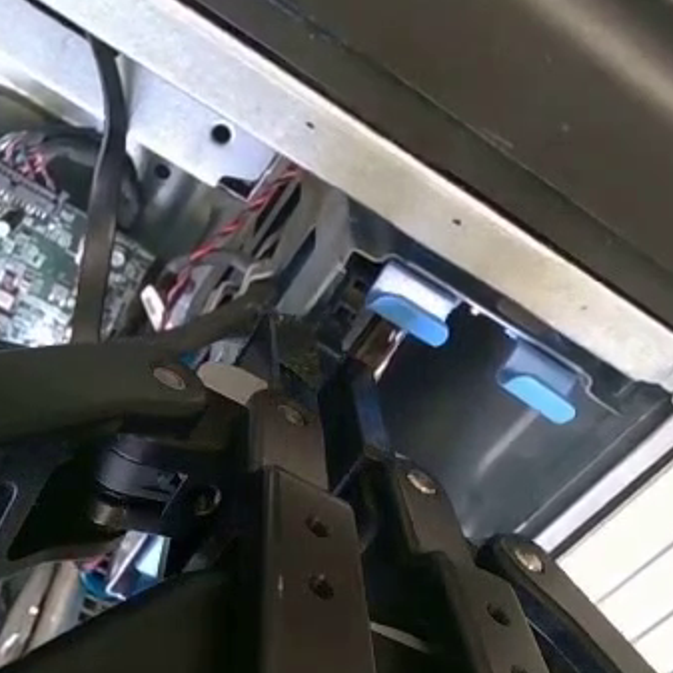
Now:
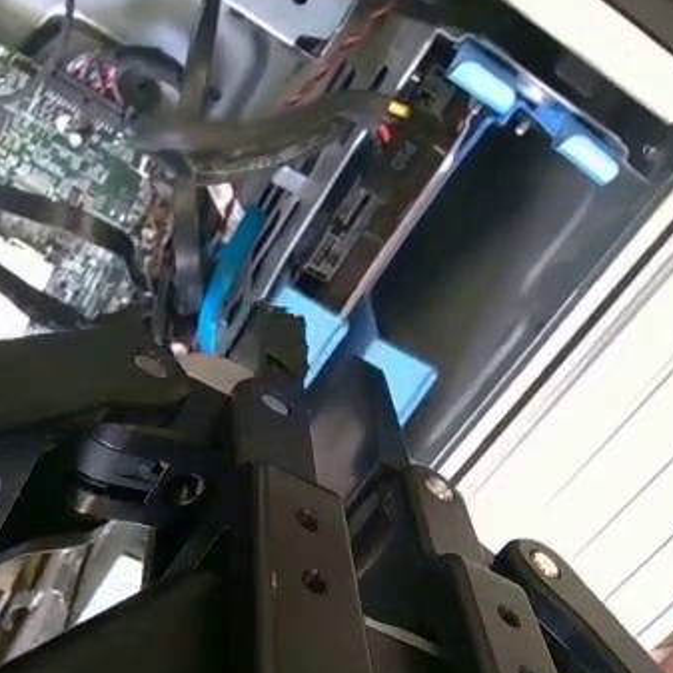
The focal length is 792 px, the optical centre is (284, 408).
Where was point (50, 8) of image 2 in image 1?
out of view
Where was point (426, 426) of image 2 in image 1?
hidden
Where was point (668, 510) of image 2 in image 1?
[661, 590]
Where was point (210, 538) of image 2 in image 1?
on the gripper
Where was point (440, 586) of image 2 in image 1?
on the gripper
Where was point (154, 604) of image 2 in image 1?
on the gripper
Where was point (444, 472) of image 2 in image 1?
out of view
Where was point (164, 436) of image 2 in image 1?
on the gripper
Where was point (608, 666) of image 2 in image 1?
on the gripper
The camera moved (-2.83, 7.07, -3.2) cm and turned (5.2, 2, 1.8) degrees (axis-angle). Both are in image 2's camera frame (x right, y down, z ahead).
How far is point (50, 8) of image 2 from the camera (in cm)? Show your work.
In image 1: out of view, so can't triangulate
Depth ≈ 30.7 cm
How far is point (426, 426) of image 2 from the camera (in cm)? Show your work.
In image 1: hidden, so can't triangulate
Depth ≈ 24.7 cm
